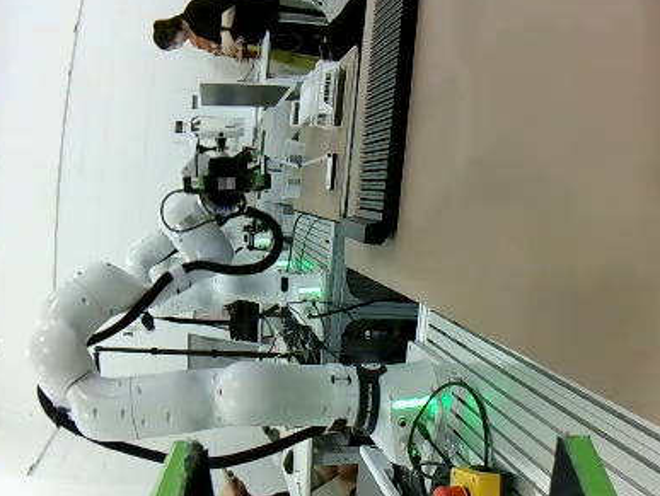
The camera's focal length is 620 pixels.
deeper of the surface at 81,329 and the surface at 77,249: The surface at 77,249
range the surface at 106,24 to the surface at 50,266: 2.10 m
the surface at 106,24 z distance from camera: 4.70 m
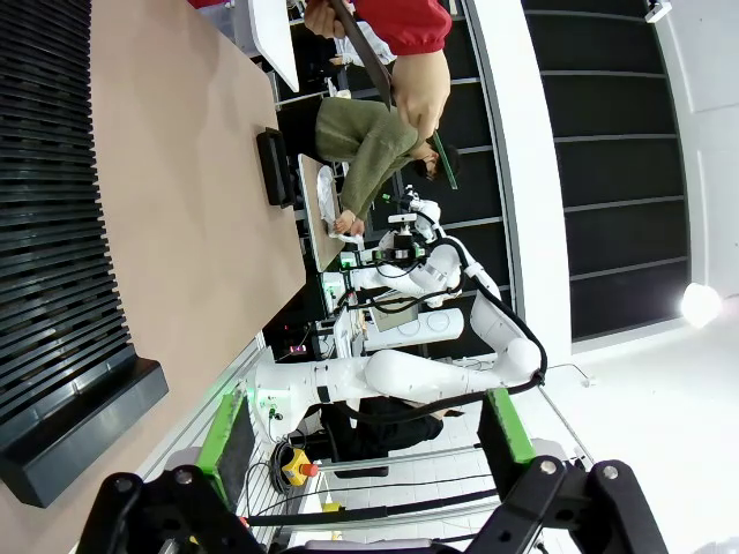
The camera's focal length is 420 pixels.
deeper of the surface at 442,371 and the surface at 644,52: The surface at 644,52
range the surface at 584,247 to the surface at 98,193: 5.54 m
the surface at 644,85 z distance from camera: 4.32 m
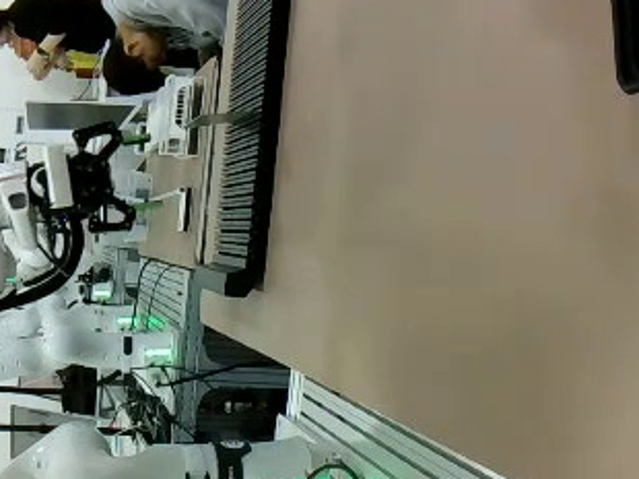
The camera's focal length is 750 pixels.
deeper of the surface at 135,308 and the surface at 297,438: The surface at 135,308
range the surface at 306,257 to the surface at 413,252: 0.24 m
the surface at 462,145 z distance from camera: 0.53 m
